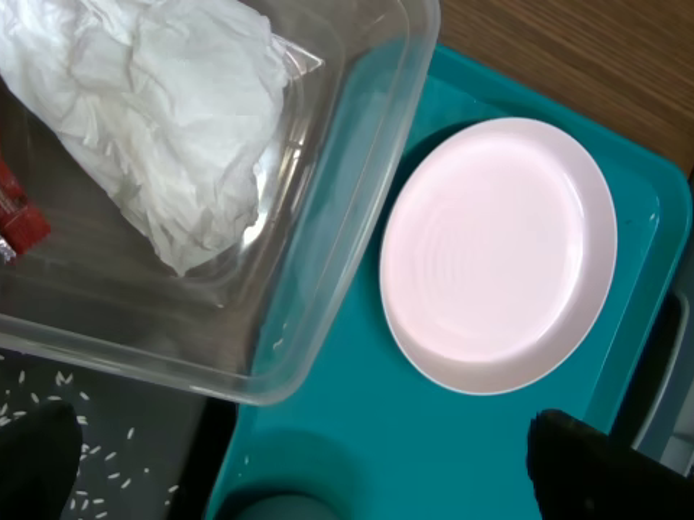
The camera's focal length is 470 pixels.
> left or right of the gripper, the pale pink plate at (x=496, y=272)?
Right
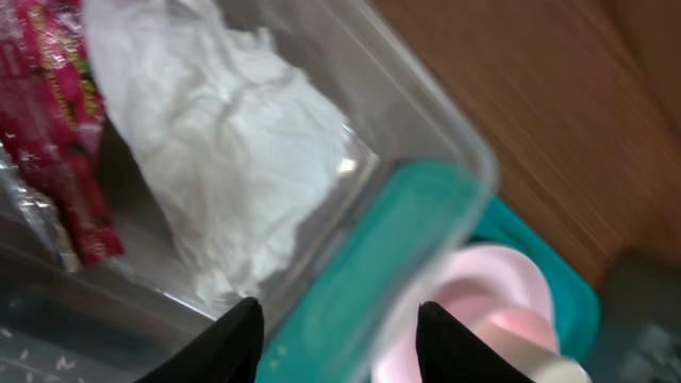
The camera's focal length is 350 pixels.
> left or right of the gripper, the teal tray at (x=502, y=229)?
Right
